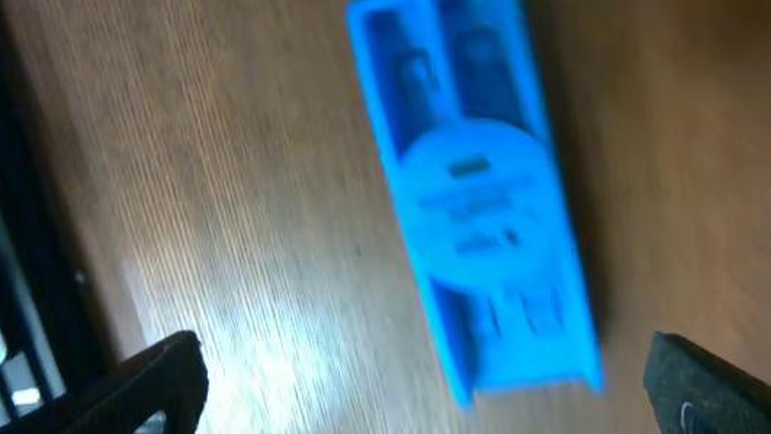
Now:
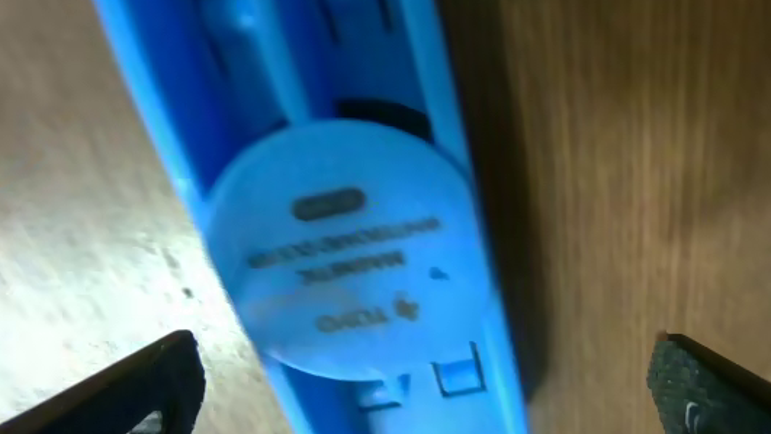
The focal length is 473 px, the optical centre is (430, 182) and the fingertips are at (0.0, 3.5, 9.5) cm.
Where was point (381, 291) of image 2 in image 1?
[495, 223]
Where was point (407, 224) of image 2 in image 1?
[513, 180]
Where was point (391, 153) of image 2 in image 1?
[504, 136]
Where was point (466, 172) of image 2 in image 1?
[549, 147]
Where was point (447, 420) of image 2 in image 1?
[535, 350]
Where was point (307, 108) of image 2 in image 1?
[458, 111]
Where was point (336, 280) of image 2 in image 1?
[468, 214]
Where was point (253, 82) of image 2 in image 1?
[421, 105]
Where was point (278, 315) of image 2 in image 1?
[432, 236]
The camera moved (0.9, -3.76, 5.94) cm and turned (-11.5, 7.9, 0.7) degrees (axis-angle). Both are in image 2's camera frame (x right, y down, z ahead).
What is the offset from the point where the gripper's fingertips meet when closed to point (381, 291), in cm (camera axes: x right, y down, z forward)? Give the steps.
Same point in image 1: (495, 223)
Lens distortion: small
Without the rotation = (495, 223) rotated by (11.5, -7.9, -0.7) degrees = (429, 127)
Shift in y = 127 - 291 = -164 px
Pixels from centre = 127 - 182 = -55 px
Depth = (focal length · move down - pixels from centre · move ahead) / shift = (473 · (-3.76) - (-55) · 5.94) / (-164) = (-1778.48 - (-326.7)) / (-164) = -1451.78 / (-164) = 8.9 cm
Right of the camera = (x - centre x) · depth / focal length = (381 - 430) · 8.9 / 473 = -0.9 cm
Down from the camera = (y - centre y) · depth / focal length = (291 - 182) · 8.9 / 473 = 2.1 cm
From the fingertips = (right, down, depth) - fingertips = (-0.9, 2.1, 8.9) - (0.0, 3.5, 9.5) = (-0.9, -1.4, -0.6) cm
Between the fingers? maybe
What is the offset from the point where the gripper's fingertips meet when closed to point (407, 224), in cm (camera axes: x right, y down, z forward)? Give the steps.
Same point in image 1: (513, 180)
Lens distortion: small
Without the rotation = (513, 180) rotated by (11.5, -7.9, -0.7) degrees = (447, 84)
Shift in y = 84 - 224 = -140 px
Pixels from centre = 84 - 182 = -98 px
Depth = (focal length · move down - pixels from centre · move ahead) / shift = (473 · (-3.76) - (-98) · 5.94) / (-140) = (-1778.48 - (-582.12)) / (-140) = -1196.36 / (-140) = 8.5 cm
Right of the camera = (x - centre x) · depth / focal length = (407 - 430) · 8.5 / 473 = -0.4 cm
Down from the camera = (y - centre y) · depth / focal length = (224 - 182) · 8.5 / 473 = 0.8 cm
From the fingertips = (right, down, depth) - fingertips = (-0.4, 0.8, 8.5) - (0.0, 3.5, 9.5) = (-0.4, -2.7, -1.0) cm
Between the fingers? no
